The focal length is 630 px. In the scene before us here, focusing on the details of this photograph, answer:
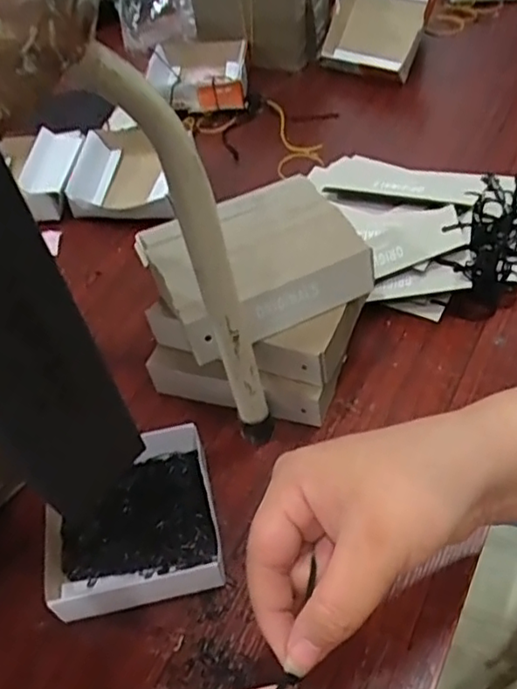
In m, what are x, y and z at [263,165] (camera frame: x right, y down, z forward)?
(0.007, -0.179, 0.671)

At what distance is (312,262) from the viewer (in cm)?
40.3

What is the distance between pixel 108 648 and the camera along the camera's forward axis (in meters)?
0.346

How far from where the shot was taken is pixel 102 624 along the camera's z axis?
357 mm

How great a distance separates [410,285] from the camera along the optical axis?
0.484 metres

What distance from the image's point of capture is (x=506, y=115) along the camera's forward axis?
26.84 inches

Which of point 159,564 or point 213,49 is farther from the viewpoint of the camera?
point 213,49

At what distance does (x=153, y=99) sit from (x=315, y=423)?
23.8 centimetres

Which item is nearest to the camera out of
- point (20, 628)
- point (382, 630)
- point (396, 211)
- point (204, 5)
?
point (382, 630)

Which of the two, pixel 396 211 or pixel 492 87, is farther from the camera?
pixel 492 87

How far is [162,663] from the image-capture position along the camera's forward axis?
1.105 feet

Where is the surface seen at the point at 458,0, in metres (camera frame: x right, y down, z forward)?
(0.283, -0.474, 0.925)

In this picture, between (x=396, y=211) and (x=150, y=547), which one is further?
(x=396, y=211)

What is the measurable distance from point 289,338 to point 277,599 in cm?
19.6

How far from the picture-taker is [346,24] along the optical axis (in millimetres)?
840

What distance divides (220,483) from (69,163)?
35.7 cm

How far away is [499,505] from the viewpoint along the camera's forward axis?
251mm

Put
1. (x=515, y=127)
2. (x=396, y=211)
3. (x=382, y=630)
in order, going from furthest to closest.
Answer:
(x=515, y=127) > (x=396, y=211) > (x=382, y=630)

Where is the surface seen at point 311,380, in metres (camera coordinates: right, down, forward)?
(0.036, 0.025, 0.415)

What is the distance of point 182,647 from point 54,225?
43.2 cm

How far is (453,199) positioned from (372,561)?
1.111ft

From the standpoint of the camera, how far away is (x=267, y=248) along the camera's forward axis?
0.421m

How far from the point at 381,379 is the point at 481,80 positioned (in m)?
0.447
